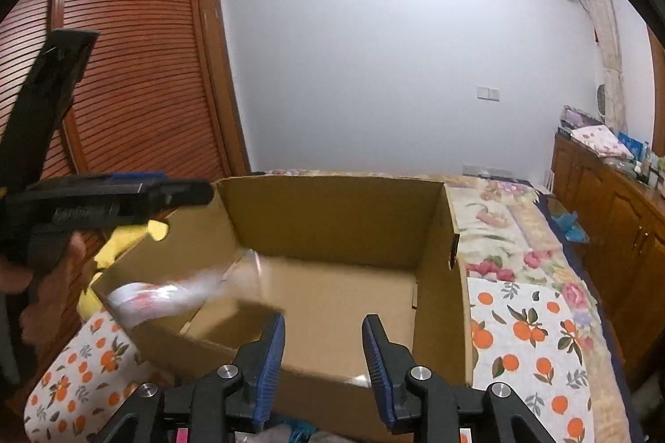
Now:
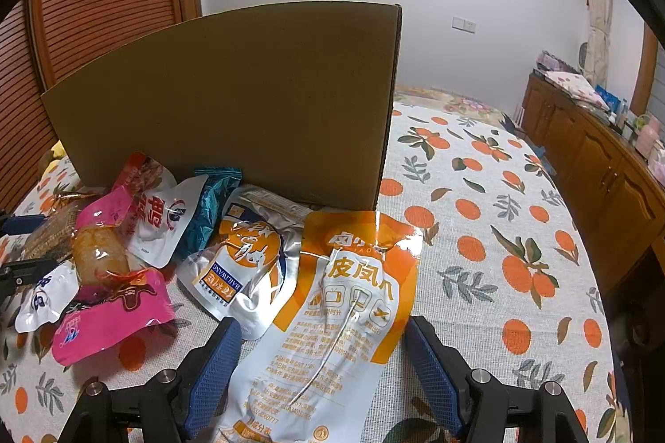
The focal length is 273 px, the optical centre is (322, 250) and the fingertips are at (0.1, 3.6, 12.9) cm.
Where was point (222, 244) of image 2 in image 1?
out of view
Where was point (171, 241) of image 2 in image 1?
out of view
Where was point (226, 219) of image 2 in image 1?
out of view
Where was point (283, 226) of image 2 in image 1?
out of view
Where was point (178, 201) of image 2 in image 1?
out of view
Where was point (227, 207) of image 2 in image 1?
out of view
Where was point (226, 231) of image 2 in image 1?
out of view
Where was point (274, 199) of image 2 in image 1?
out of view
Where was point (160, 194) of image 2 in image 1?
[250, 437]
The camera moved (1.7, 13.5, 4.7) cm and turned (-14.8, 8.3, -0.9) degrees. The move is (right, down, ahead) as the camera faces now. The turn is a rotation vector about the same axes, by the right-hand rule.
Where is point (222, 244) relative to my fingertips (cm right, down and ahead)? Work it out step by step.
Same point in image 1: out of view, so can't triangulate
Depth by eye ≈ 13.5 cm
Right of the camera ≈ -5.2 cm
Down from the camera ≈ -0.3 cm
From the fingertips = (right, down, depth) - fingertips = (-5.2, -0.3, 13.5) - (0.1, 3.6, 12.9) = (-5.3, -3.9, 0.6) cm
Between the fingers? no
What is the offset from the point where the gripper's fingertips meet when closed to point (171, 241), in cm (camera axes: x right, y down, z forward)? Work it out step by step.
Same point in image 1: out of view, so can't triangulate
Depth by eye ≈ 13.9 cm
Right of the camera ≈ -8.6 cm
Down from the camera ≈ -0.5 cm
From the fingertips = (right, down, depth) - fingertips = (-8.6, -0.5, 13.9) - (0.1, 3.6, 12.9) = (-8.7, -4.1, 1.0) cm
Between the fingers? no
